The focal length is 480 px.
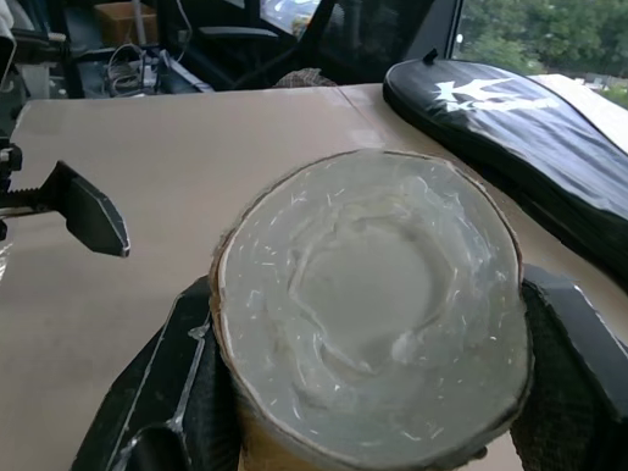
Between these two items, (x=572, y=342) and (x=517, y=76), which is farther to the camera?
(x=517, y=76)

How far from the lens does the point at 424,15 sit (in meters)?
0.94

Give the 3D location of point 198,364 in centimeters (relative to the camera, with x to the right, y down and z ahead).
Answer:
(-1.5, 1.7, 6.3)

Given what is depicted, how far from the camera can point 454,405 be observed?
0.223 ft

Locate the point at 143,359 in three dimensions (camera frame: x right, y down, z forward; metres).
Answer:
(-0.023, 0.017, 0.066)

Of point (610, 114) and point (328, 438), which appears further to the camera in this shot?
point (610, 114)

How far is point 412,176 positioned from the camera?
0.09 meters

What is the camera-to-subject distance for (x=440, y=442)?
6.5 centimetres

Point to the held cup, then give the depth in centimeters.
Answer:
(371,320), 7.6 centimeters

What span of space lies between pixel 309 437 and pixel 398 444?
1.2 centimetres

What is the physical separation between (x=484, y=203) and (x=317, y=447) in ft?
0.16

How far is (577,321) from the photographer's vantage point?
6.7 centimetres

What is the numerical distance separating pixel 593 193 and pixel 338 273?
1.297ft

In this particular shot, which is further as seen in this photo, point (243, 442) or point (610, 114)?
point (610, 114)

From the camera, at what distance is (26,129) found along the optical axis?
0.53 meters

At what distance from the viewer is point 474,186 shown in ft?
0.28

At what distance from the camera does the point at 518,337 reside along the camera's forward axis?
7.3cm

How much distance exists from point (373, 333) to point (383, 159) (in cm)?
3.2
